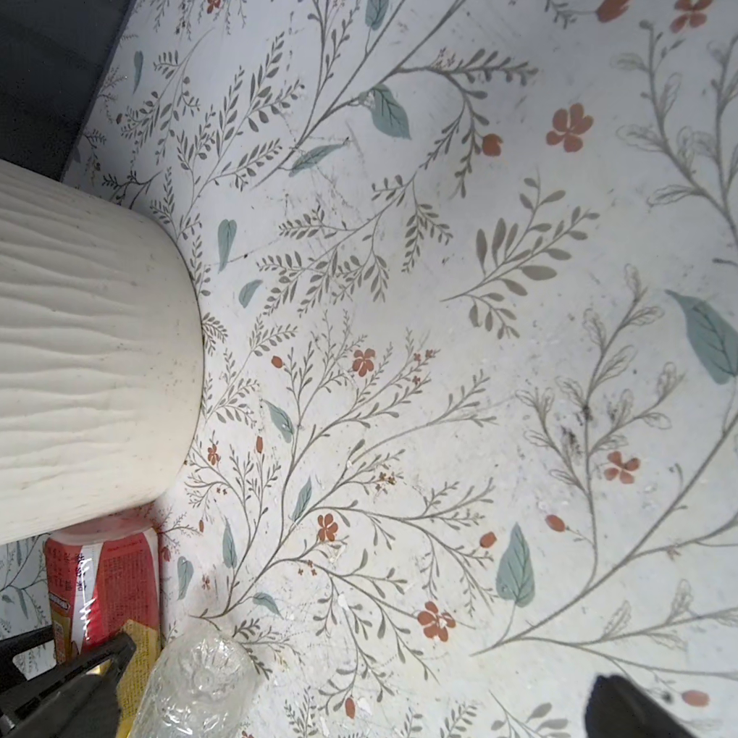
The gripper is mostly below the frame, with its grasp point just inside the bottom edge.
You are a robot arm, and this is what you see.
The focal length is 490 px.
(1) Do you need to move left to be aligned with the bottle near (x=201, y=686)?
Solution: yes
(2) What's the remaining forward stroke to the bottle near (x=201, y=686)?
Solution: 13 centimeters
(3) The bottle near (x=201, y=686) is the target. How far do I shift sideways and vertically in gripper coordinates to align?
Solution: left: 9 centimeters; down: 17 centimeters
